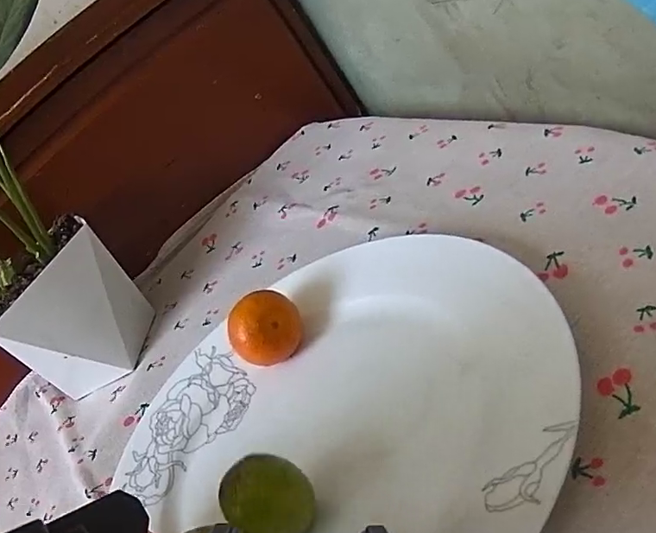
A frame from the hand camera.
[request] Need to know the nearer one: the spot at (34, 466) or the spot at (562, 220).
[reply] spot at (562, 220)
[request] Going by depth from the camera, is the spot at (86, 263) the nearer one relative to the spot at (432, 435)? Write 1 for yes and 0 for no.
[reply] 0
[request] Give me the range from the camera to the spot at (627, 366). (Unit: centimeters) Number only.
[reply] 19.2
[request] Depth estimate for the spot at (321, 422), please. (Unit: centimeters) Number only.
[reply] 24.6
